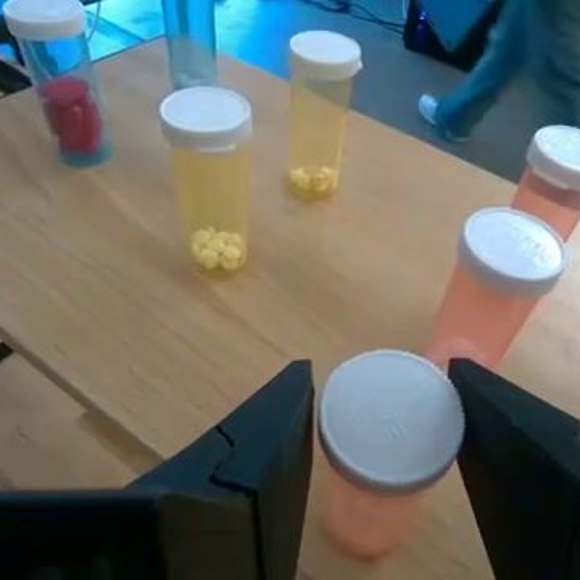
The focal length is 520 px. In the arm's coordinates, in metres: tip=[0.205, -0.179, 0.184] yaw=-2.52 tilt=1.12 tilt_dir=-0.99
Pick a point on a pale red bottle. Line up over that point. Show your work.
Pale red bottle: at (381, 468)
Going straight down, the gripper lands at: (390, 379)
Offset right in the image ~ -0.005 m
Offset up in the image ~ -0.024 m
Image right, in the arm's axes = (cos(yaw), sin(yaw)) = (cos(-2.52), sin(-2.52)) = (-0.813, -0.582)
Image up, in the arm's axes = (-sin(yaw), cos(yaw)) = (0.582, -0.813)
Move = offset right * image right + offset up * image up = -0.005 * (-0.813, -0.582) + (-0.024) * (0.582, -0.813) = (-0.010, 0.022) m
Goal = tip + move = (0.205, -0.179) + (-0.010, 0.022) = (0.195, -0.157) m
Length of the move = sqrt((-0.010)**2 + 0.022**2) = 0.024 m
Lined up before the move (within 0.02 m)? 0.024 >= 0.02, so no
